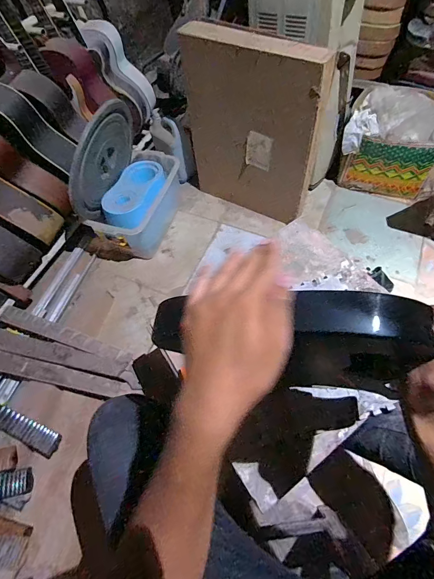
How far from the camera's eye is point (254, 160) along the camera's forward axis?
1184 mm

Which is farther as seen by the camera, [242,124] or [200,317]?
[242,124]

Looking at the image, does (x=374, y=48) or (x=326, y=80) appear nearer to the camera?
(x=326, y=80)

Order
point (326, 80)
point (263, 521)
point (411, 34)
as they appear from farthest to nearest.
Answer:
1. point (411, 34)
2. point (263, 521)
3. point (326, 80)

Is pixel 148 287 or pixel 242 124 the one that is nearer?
pixel 242 124

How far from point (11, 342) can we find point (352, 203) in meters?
1.45

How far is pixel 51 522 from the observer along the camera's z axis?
986mm

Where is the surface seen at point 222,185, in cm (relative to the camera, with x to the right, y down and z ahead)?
(2.4, -46.5, 139.6)

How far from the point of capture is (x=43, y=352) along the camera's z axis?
1143 millimetres

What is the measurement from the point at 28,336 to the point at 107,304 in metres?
0.28

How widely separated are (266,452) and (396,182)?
3.879 feet

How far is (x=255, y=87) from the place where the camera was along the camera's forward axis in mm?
959

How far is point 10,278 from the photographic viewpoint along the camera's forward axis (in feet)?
3.93

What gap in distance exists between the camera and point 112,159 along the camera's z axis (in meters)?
1.19

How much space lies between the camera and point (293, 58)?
32.56 inches

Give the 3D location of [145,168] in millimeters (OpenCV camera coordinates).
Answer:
(-297, -506, 1310)

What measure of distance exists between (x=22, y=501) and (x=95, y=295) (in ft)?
2.10

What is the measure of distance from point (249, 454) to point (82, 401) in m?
0.66

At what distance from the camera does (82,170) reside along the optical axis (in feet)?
3.48

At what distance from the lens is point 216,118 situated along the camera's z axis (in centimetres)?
114.1

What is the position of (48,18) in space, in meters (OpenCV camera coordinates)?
(-0.642, -1.032, 1.132)

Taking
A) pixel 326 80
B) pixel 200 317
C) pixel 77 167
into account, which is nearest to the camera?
pixel 200 317

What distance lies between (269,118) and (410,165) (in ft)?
2.03
